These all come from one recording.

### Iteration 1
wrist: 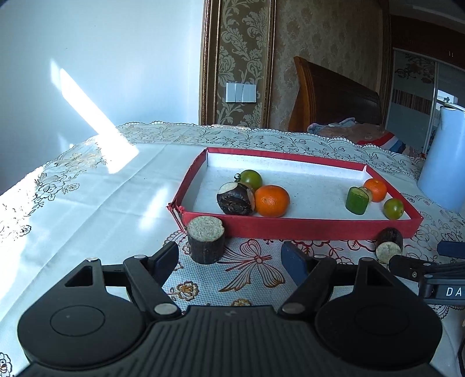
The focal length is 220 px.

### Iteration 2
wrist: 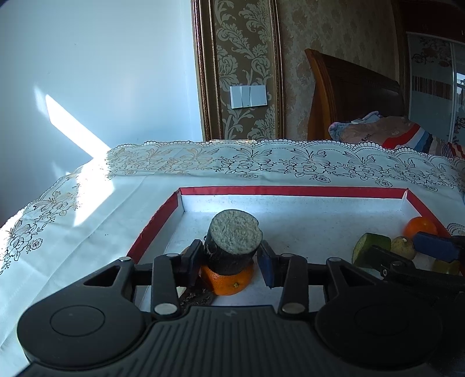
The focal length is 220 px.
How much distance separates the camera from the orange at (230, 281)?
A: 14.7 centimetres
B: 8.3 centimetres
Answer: A
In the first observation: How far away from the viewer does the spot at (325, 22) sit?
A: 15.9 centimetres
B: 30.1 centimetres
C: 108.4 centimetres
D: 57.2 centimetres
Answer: C
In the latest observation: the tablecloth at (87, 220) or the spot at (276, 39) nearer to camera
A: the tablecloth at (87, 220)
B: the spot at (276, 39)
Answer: A
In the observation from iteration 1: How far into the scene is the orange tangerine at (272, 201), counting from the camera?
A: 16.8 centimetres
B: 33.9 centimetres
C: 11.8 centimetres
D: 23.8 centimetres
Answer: D
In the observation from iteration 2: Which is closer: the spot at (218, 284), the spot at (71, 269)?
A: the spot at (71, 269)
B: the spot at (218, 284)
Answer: B
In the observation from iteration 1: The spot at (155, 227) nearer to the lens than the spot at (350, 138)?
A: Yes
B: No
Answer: A
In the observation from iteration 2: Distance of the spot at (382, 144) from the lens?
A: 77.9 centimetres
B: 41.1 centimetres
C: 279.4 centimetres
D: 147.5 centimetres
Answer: A
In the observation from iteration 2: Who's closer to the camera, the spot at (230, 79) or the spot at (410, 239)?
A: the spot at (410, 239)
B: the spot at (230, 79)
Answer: A
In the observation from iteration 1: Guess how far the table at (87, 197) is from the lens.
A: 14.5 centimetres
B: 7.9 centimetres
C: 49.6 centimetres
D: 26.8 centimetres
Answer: D
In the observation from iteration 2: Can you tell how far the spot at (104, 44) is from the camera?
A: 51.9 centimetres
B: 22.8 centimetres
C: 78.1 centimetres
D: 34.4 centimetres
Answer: A
